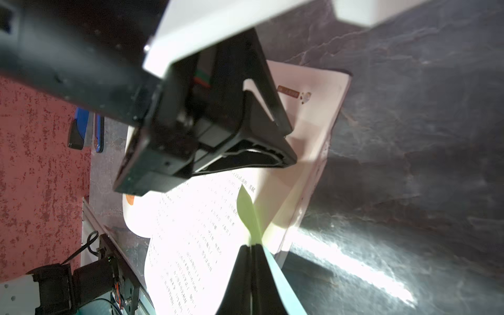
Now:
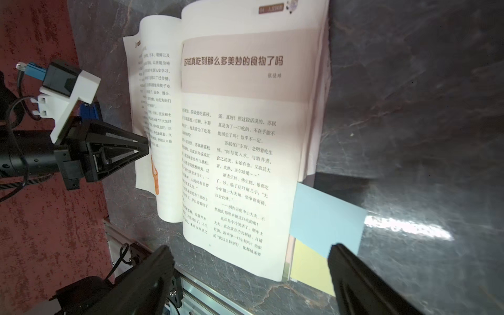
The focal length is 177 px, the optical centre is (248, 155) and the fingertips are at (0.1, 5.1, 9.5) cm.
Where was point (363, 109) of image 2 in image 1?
[349, 206]
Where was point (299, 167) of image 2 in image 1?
[276, 242]
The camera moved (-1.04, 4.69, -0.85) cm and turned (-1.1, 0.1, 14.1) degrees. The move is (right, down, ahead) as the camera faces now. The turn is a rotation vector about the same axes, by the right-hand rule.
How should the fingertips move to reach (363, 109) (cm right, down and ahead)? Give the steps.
Same point in image 1: (349, 206)
Lens distortion: small, but non-square pixels can throw off triangulation
Depth by eye: about 13.9 cm
Right of the camera: about 9.0 cm
Down from the camera: about -3.3 cm
From the fingertips = (right, down, depth) - fingertips = (9.0, -3.3, 13.9) - (0.1, 5.1, 9.5) = (8.9, -8.4, 4.4) cm
Between the fingers? no
